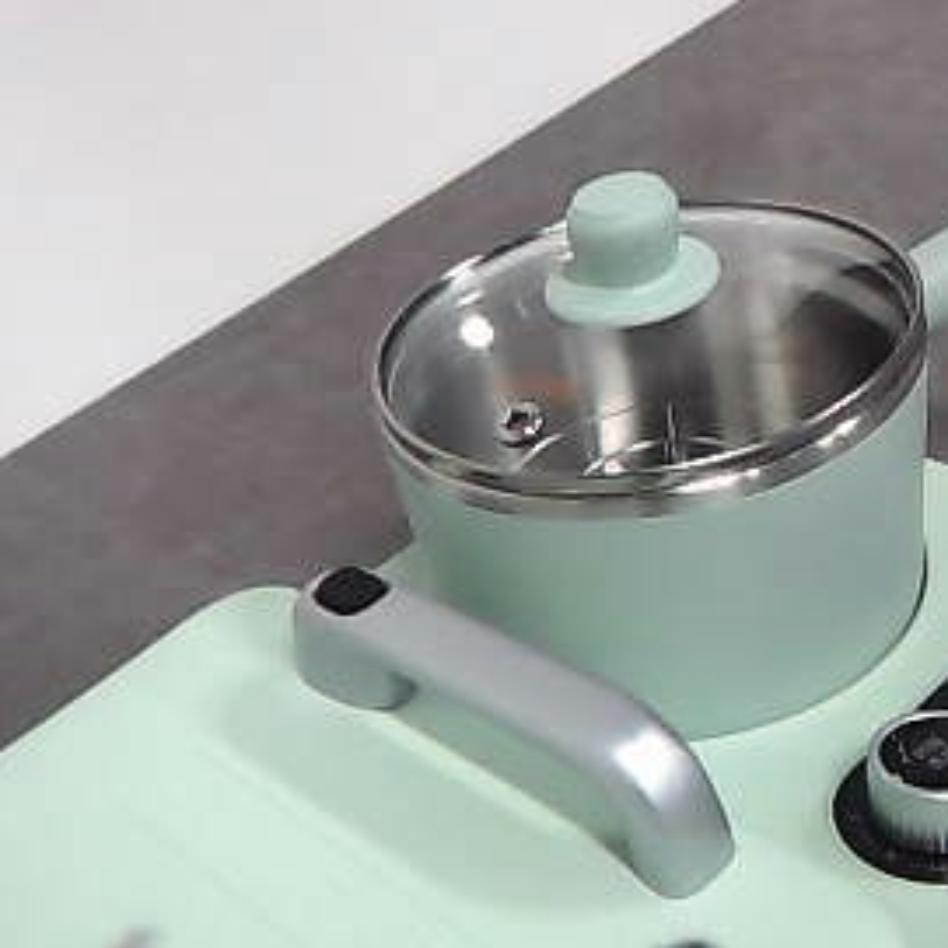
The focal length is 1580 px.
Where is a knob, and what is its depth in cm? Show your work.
Location: (935, 788)
Edges: (935, 711), (935, 855)
Apparent span = 855 - 711 = 144 px
True span: about 3.9 cm
Distance = focal length * true span / apparent span = 1580 * 3.9 / 144 = 42.8 cm
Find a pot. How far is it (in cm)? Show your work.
Location: (648, 414)
Edges: (438, 279), (922, 490)
Apparent span = sqrt((922 - 438)^2 + (490 - 279)^2) = 528 px
True span: about 16.5 cm
Distance = focal length * true span / apparent span = 1580 * 16.5 / 528 = 49.4 cm
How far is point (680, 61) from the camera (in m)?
1.002
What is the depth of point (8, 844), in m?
0.435
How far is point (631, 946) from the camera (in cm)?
35.7
